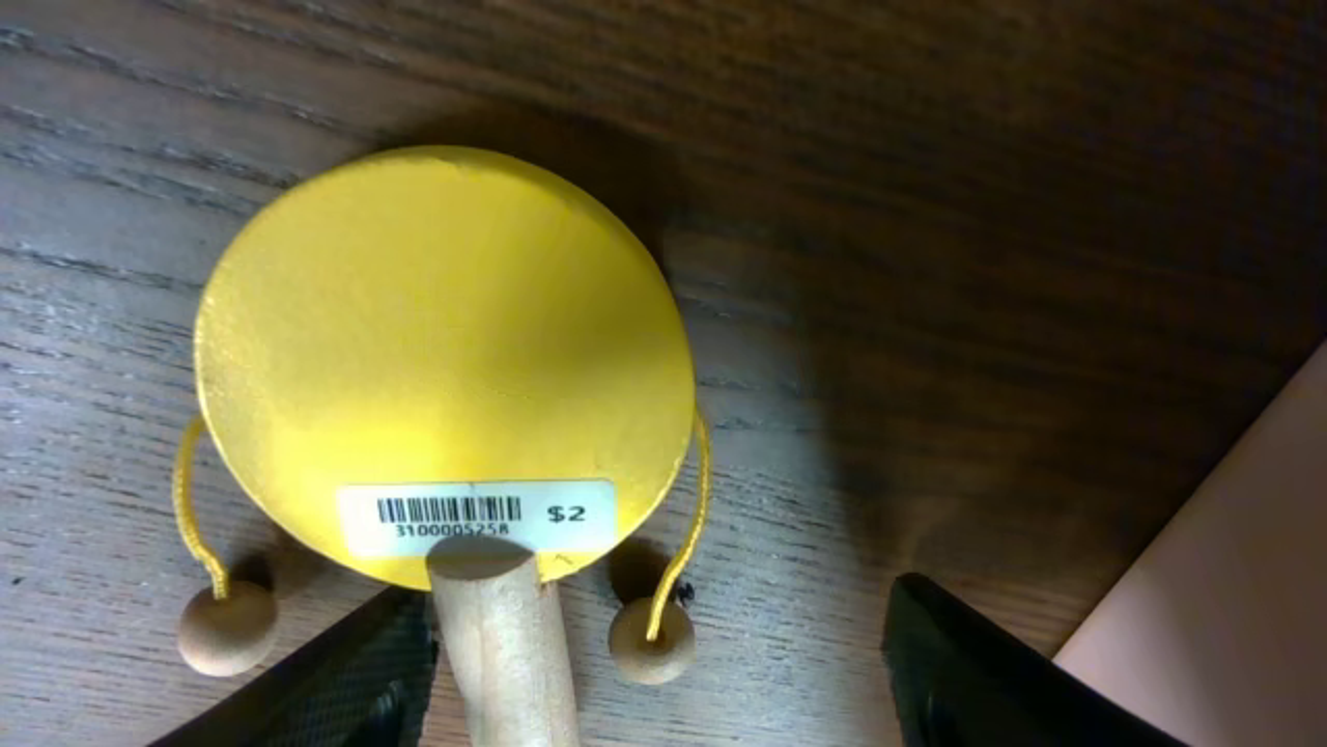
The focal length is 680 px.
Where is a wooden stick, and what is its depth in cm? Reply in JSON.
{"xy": [500, 611], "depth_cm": 7.4}
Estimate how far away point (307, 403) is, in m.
0.066
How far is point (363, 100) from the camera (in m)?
0.063
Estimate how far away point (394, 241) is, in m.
0.060
